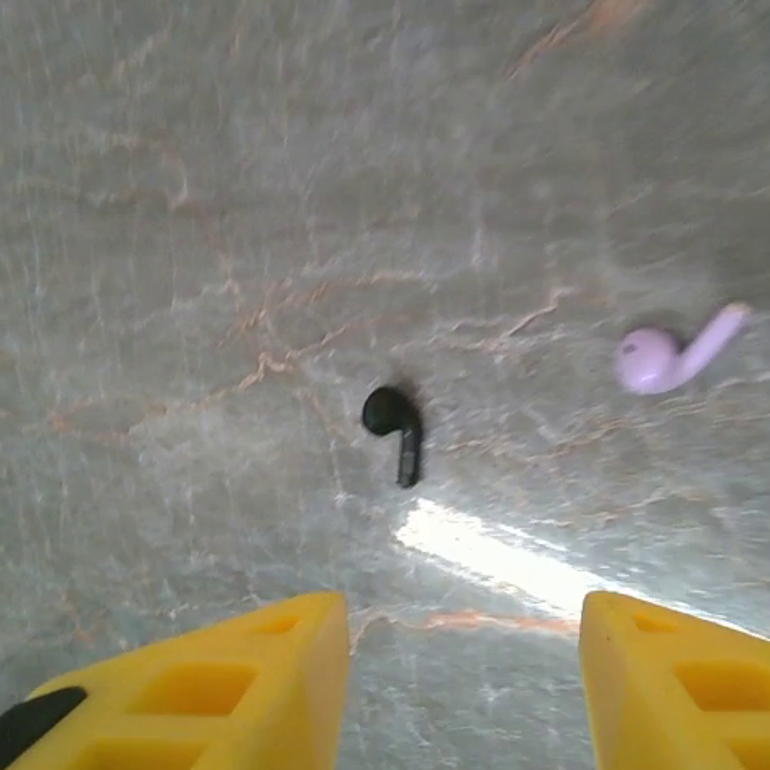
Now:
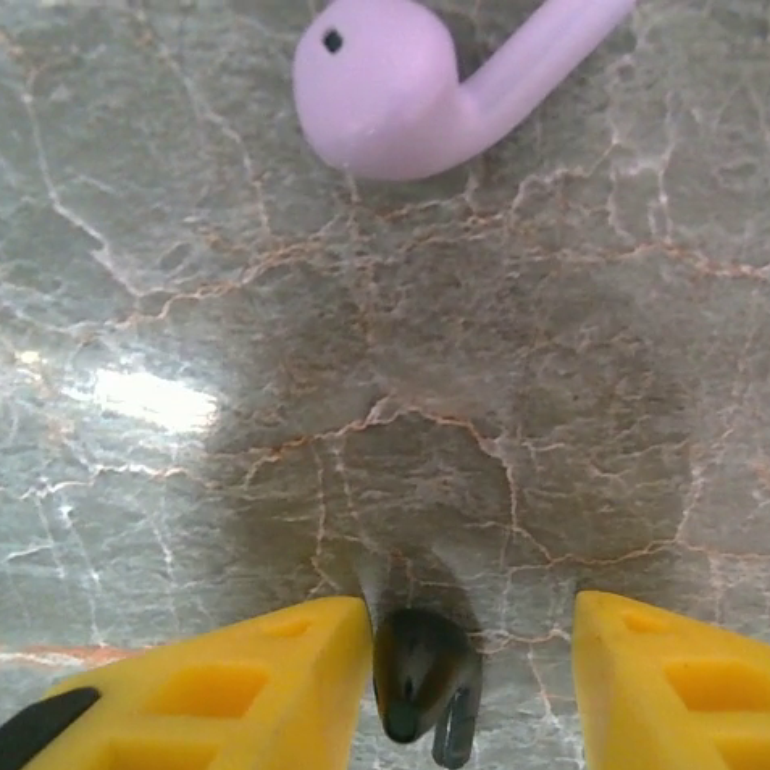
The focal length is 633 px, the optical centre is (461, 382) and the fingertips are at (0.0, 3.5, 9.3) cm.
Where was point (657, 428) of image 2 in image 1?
out of view
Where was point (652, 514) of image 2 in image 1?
out of view
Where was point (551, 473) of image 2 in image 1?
[752, 527]
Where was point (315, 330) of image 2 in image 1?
[627, 456]
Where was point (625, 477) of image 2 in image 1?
out of view
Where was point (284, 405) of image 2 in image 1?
[615, 491]
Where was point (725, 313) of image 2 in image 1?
out of view
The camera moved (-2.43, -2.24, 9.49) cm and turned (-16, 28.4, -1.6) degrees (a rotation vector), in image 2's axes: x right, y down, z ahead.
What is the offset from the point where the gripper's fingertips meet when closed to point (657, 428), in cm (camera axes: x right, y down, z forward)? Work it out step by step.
In image 1: out of view, so can't triangulate
Estimated depth ≈ 8.0 cm
Right of the camera = (x - centre x) · depth / focal length = (657 - 461) · 8.0 / 633 = 2.5 cm
Down from the camera = (y - centre y) · depth / focal length = (428 - 382) · 8.0 / 633 = 0.6 cm
From the fingertips = (right, down, depth) - fingertips = (2.5, 0.6, 8.0) - (0.0, 3.5, 9.3) = (2.5, -2.9, -1.3) cm
Between the fingers? no
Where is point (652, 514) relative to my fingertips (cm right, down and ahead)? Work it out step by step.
In image 1: out of view, so can't triangulate
Estimated depth ≈ 8.5 cm
Right of the camera = (x - centre x) · depth / focal length = (652 - 461) · 8.5 / 633 = 2.6 cm
Down from the camera = (y - centre y) · depth / focal length = (514 - 382) · 8.5 / 633 = 1.8 cm
From the fingertips = (right, down, depth) - fingertips = (2.6, 1.8, 8.5) - (0.0, 3.5, 9.3) = (2.6, -1.7, -0.8) cm
Between the fingers? no
